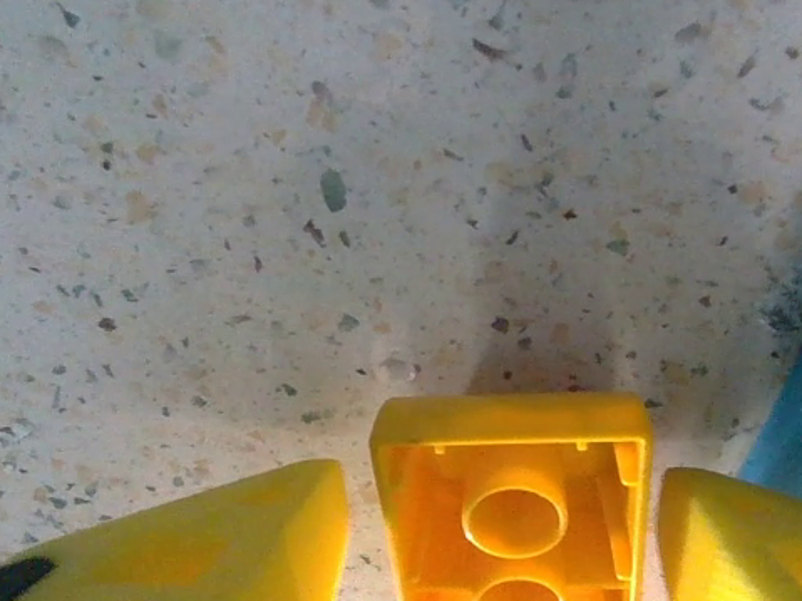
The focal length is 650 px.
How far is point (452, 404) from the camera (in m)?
0.079
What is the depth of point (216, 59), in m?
0.078
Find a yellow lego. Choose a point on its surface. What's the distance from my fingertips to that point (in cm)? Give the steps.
Where the fingertips would meet: pixel (501, 499), depth ≈ 9.3 cm
Yellow lego: pixel (516, 494), depth ≈ 8.2 cm
Forward = object depth − fingertip depth = 8.2 − 9.3 = -1.1 cm
Right of the fingertips ≈ 0.2 cm
Down from the fingertips ≈ -0.5 cm
Total distance = √(forward² + right² + down²) = √((-1.1)² + 0.2² + (-0.5)²) = 1.2 cm
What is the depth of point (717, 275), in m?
0.088
